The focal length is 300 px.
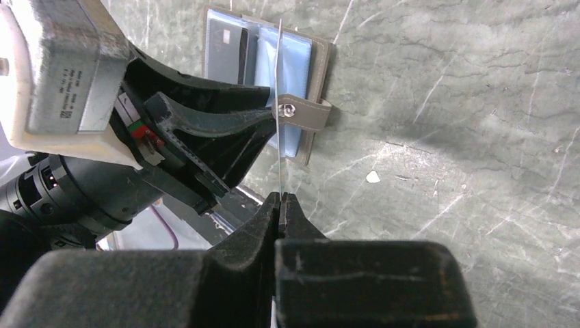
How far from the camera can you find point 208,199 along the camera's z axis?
20.3 centimetres

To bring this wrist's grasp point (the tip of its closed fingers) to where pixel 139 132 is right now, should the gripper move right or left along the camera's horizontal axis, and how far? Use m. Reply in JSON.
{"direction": "left", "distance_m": 0.069}

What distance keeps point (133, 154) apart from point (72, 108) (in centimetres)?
3.8

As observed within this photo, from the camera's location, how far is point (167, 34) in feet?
1.187

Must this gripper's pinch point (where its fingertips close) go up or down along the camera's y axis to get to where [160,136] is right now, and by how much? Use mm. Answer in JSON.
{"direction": "up", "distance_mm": 32}

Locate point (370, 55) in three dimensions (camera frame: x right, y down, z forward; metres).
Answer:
(0.048, -0.069, 0.191)

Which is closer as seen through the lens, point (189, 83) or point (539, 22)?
point (539, 22)

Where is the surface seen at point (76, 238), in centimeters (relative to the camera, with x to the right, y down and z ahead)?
(-12.2, 4.2, 16.4)

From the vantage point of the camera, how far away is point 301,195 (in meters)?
0.270

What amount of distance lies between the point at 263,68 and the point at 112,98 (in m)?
0.152

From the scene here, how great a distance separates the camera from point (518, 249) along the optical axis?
16.0 centimetres

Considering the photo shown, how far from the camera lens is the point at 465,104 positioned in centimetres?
16.1

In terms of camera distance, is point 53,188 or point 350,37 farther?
point 350,37

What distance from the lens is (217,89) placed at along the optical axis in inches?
7.98

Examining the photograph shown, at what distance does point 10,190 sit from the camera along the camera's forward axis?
0.157m

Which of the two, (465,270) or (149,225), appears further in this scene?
(149,225)

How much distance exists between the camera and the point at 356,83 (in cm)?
20.3

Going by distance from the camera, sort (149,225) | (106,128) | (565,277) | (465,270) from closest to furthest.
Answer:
(106,128)
(565,277)
(465,270)
(149,225)

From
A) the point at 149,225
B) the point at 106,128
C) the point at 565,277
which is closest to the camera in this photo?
the point at 106,128

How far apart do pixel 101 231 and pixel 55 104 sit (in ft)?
0.326

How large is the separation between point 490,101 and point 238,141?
150 millimetres

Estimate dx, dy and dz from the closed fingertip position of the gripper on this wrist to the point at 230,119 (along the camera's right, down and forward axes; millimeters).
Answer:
(-35, -46, 38)

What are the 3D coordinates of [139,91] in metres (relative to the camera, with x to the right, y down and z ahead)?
(-0.085, -0.039, 0.162)

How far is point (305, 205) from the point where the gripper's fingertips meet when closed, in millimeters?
122

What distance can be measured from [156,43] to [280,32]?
0.239 metres

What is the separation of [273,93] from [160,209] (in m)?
0.386

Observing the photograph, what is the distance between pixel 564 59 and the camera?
13.0cm
